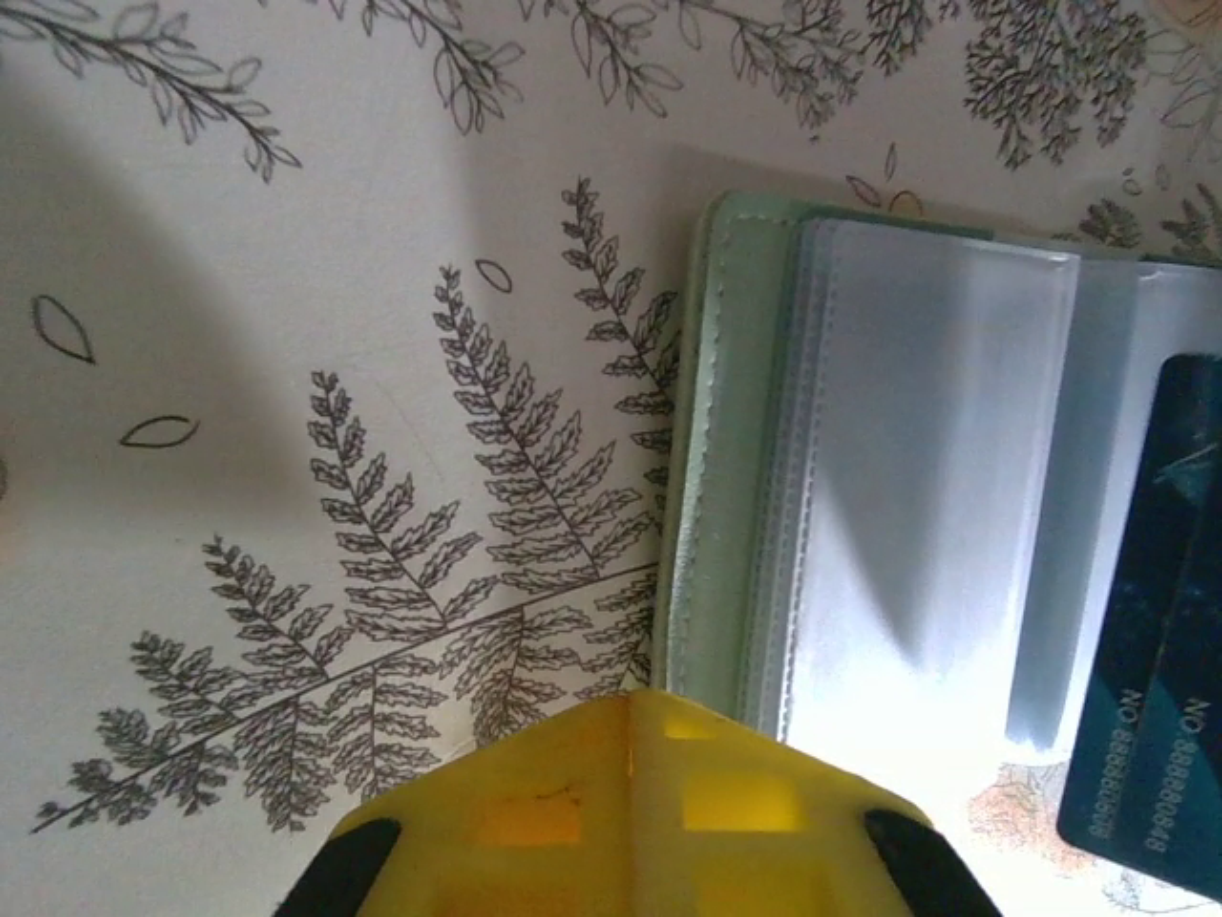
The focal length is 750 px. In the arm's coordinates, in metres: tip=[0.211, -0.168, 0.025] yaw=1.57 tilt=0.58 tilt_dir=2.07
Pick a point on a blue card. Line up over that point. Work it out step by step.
Blue card: at (1156, 633)
Going straight down, the gripper lands at: (586, 690)
Offset right in the picture ≈ 0.086 m
Offset up in the picture ≈ 0.001 m
Picture right, in the arm's axes = (cos(yaw), sin(yaw)) = (cos(1.57), sin(1.57)) = (0.001, 1.000)
Picture up, in the arm's axes = (-sin(yaw), cos(yaw)) = (-1.000, 0.001)
Move = offset right · picture right + offset up · picture up = 0.086 · (0.001, 1.000) + 0.001 · (-1.000, 0.001) = (-0.001, 0.086) m
Target = tip + move = (0.211, -0.168) + (-0.001, 0.086) = (0.210, -0.082) m
Length of the move = √((-0.001)² + 0.086²) = 0.086 m
Lined up before moving (within 0.02 m)? 0.086 ≥ 0.02, so no
